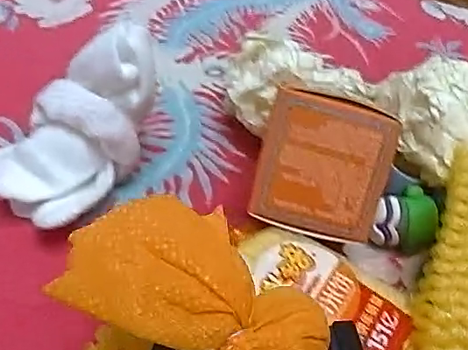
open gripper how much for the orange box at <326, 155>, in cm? 4.5
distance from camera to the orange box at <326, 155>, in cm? 18.7
